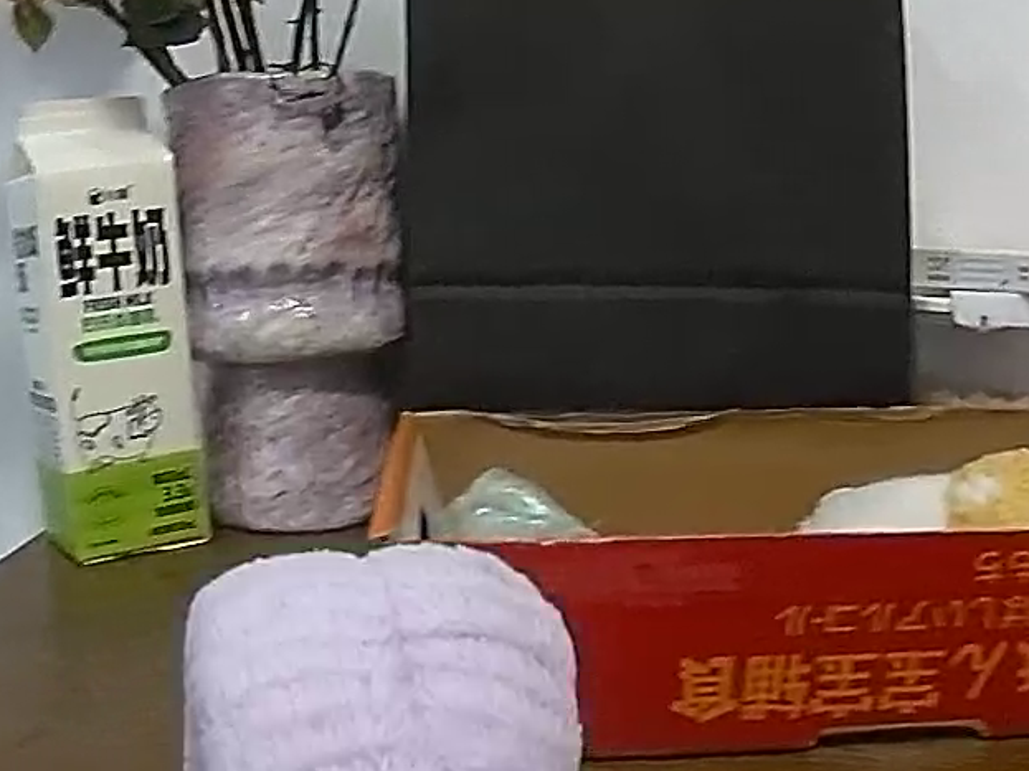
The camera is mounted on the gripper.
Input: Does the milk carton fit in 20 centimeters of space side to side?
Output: yes
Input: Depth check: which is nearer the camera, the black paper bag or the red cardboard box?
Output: red cardboard box
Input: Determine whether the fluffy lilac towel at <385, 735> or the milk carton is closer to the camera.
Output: fluffy lilac towel
